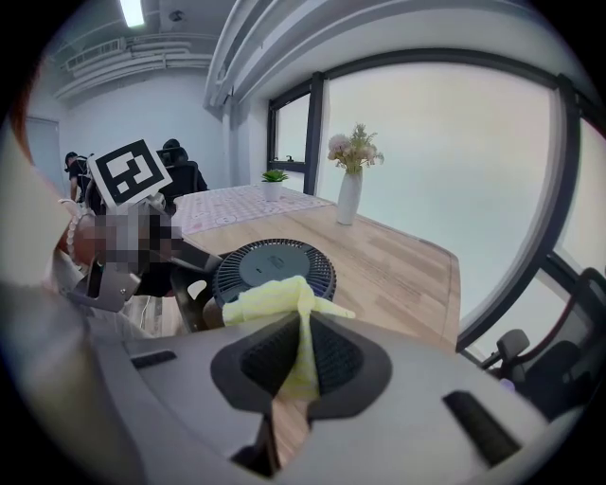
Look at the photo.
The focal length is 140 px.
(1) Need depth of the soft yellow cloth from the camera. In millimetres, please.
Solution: 121 mm
